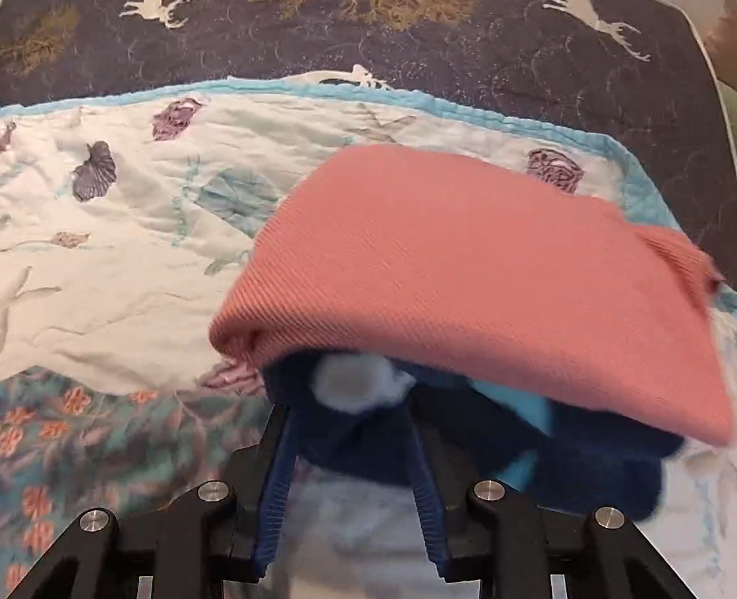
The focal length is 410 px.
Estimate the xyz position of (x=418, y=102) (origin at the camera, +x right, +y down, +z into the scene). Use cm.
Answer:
(7.6, -28.8, 54.3)

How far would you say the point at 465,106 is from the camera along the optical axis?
0.57m

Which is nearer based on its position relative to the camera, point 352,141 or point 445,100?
point 352,141

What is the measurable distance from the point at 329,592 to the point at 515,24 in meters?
0.85

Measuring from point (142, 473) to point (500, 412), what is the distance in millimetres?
158

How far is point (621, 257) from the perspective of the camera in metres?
0.14

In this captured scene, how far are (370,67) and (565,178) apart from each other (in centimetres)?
35.5

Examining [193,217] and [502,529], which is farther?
[193,217]

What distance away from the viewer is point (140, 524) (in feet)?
0.21

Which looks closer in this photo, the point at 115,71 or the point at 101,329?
the point at 101,329

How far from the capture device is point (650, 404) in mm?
105

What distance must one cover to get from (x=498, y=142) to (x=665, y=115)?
0.40 meters

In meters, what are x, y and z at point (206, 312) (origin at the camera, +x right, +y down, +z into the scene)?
(-0.109, 0.008, 0.258)

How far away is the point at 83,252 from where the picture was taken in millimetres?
342

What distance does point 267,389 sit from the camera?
0.525 ft

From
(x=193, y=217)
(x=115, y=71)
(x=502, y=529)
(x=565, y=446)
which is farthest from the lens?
(x=115, y=71)

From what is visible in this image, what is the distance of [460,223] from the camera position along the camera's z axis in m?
0.14

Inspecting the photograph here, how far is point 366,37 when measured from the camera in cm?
61.6

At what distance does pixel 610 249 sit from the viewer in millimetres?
147

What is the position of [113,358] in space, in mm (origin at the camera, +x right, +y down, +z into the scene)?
(-155, 35, 211)

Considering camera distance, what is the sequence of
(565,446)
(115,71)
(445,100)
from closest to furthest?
(565,446)
(445,100)
(115,71)

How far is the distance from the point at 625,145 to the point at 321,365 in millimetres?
676

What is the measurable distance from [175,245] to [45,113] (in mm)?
649
